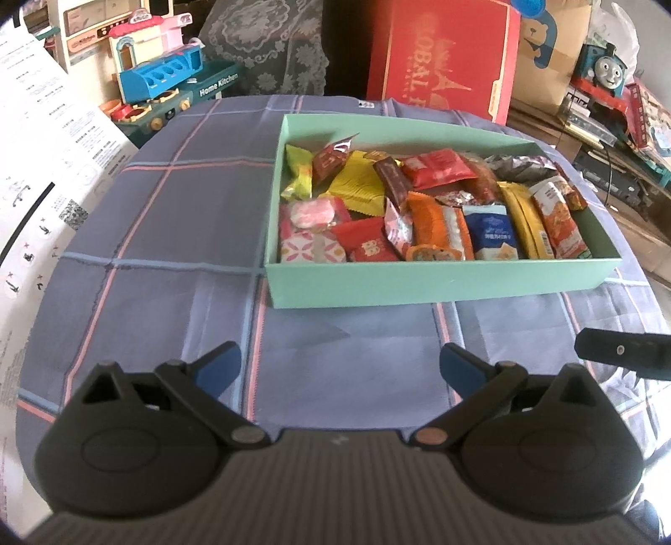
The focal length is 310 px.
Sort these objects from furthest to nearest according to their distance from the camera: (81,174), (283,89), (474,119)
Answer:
(283,89)
(474,119)
(81,174)

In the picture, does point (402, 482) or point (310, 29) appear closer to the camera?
point (402, 482)

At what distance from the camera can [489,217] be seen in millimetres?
302

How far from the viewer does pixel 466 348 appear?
0.797 feet

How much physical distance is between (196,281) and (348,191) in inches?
6.87

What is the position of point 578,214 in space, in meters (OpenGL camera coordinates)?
(0.320, 0.072, -0.319)

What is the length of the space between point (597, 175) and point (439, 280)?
1.029 m

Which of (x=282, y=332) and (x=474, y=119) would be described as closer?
(x=282, y=332)

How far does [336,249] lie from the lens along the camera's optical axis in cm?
28.0

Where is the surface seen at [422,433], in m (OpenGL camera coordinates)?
(0.019, -0.037, -0.060)

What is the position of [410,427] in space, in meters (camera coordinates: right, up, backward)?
(0.052, -0.115, -0.200)

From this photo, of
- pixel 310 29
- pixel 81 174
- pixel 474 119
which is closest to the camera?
pixel 81 174

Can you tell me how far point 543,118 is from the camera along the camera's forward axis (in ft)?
2.117

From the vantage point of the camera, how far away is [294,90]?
0.918 metres

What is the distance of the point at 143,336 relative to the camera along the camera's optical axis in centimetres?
22.3

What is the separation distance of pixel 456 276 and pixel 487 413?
0.182m

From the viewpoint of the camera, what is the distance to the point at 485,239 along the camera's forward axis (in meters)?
0.289

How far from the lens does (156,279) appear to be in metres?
0.259

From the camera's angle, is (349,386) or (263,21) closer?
(349,386)

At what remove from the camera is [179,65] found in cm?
67.6

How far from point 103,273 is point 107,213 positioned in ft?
0.334

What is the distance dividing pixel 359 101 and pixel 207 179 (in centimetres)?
33.0

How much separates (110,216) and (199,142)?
0.180 meters
